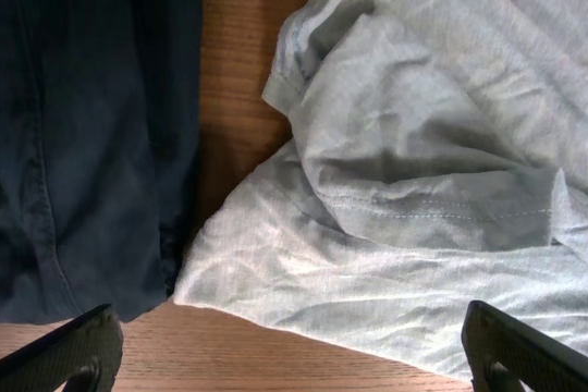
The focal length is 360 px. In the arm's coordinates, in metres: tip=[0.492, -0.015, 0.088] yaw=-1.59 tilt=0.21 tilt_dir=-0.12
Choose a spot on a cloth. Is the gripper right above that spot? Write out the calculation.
Cloth: at (448, 194)
Where the gripper would land: (290, 236)
Gap right in the picture ≈ 0.071 m
Gap up in the picture ≈ 0.018 m
Picture right, in the arm's axes = (cos(yaw), sin(yaw)) = (cos(-1.59), sin(-1.59)) = (-0.019, -1.000)
Picture up, in the arm's axes = (-sin(yaw), cos(yaw)) = (1.000, -0.019)
Move = gap right × picture right + gap up × picture up = 0.071 × (-0.019, -1.000) + 0.018 × (1.000, -0.019) = (0.017, -0.071) m
Goal = tip + move = (0.492, -0.015) + (0.017, -0.071) = (0.509, -0.086) m
Length of the move = √(0.017² + (-0.071)²) = 0.073 m
Lined up (within 0.02 m)? 0.073 ≥ 0.02, so no
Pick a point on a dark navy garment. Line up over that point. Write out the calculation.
Dark navy garment: at (72, 71)
Where the gripper would land: (290, 236)
Gap right in the picture ≈ -0.078 m
Gap up in the picture ≈ 0.069 m
Picture right, in the arm's axes = (cos(yaw), sin(yaw)) = (cos(-1.59), sin(-1.59)) = (-0.019, -1.000)
Picture up, in the arm's axes = (-sin(yaw), cos(yaw)) = (1.000, -0.019)
Move = gap right × picture right + gap up × picture up = -0.078 × (-0.019, -1.000) + 0.069 × (1.000, -0.019) = (0.070, 0.077) m
Goal = tip + move = (0.492, -0.015) + (0.070, 0.077) = (0.562, 0.062) m
Length of the move = √(0.070² + 0.077²) = 0.104 m
Already lined up (within 0.02 m)? 0.104 ≥ 0.02, so no
